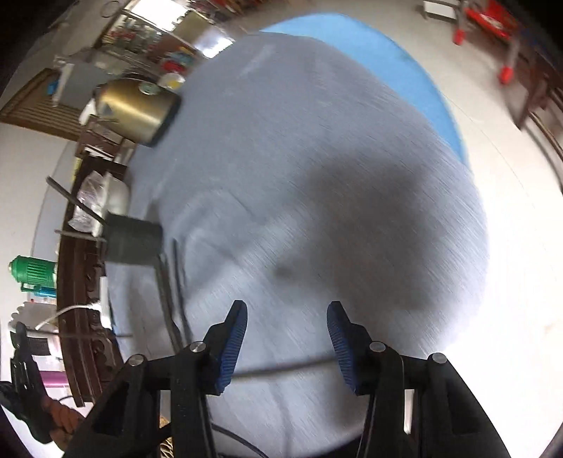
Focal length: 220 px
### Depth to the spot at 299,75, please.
193 millimetres

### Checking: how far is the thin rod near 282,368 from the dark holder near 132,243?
260 millimetres

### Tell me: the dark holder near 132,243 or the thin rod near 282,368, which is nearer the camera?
the thin rod

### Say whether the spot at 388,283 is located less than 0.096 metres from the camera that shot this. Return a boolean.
false

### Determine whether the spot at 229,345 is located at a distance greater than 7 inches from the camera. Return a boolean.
false

